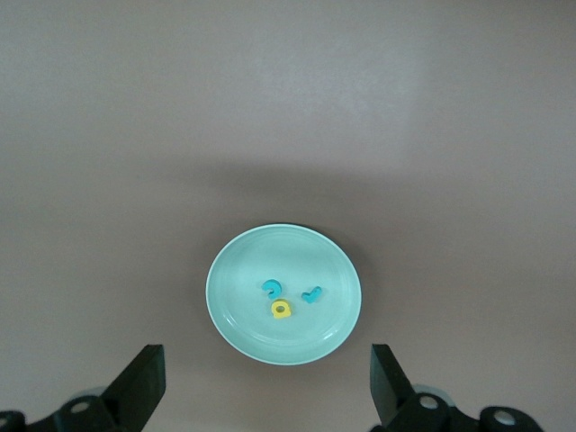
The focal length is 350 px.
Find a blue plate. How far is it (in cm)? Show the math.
Location: (294, 256)
Endpoints: (206, 294), (360, 294)
Size in the image = 360 - 206 = 154 px
Physical size ≈ 19.4 cm
Depth = focal length × physical size / size in the image = 350 × 19.4 / 154 = 44.1 cm
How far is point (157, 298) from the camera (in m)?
0.476
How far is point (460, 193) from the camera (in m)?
0.415
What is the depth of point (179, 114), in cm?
41.0
